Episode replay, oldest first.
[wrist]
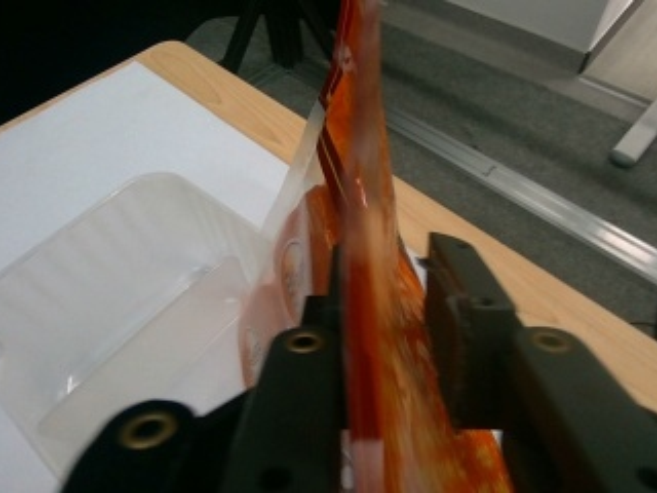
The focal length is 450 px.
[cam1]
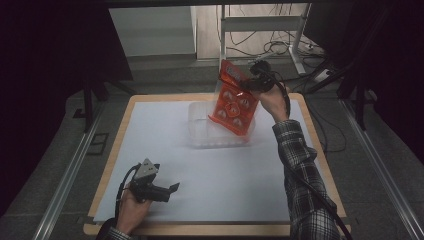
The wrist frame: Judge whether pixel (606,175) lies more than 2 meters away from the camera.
no
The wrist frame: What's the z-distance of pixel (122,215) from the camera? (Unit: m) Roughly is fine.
~0.27 meters
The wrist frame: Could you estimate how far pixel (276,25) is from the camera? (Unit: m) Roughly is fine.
~1.41 meters
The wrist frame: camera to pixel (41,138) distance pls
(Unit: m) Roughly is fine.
~0.43 meters
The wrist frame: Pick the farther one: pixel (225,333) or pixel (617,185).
pixel (617,185)
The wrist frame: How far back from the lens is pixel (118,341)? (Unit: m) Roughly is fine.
~0.31 meters
